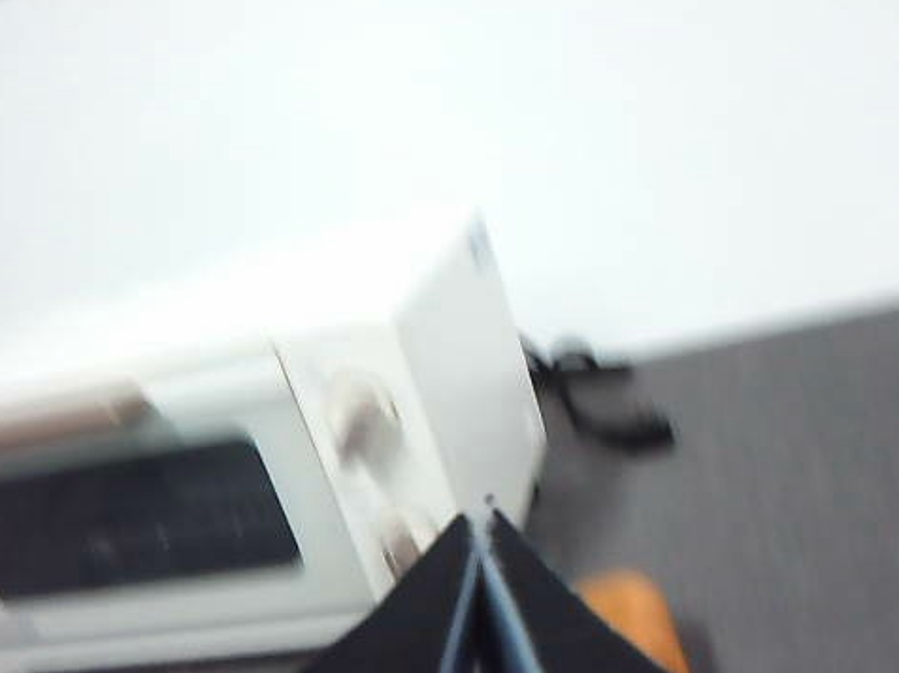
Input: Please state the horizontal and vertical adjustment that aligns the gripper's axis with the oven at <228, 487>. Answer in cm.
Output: 13.8cm left, then 15.3cm down
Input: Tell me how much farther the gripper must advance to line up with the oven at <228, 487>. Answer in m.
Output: 0.289m
